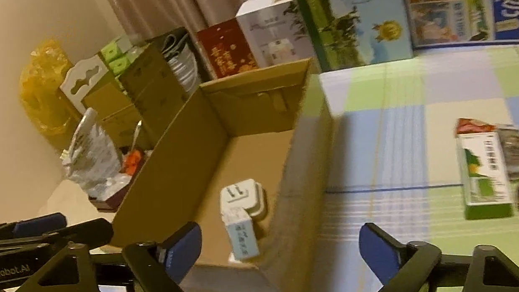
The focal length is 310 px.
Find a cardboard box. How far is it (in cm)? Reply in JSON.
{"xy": [263, 124], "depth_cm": 56.8}
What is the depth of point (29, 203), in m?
1.261
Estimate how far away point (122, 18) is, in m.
1.698
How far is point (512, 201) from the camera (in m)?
0.305
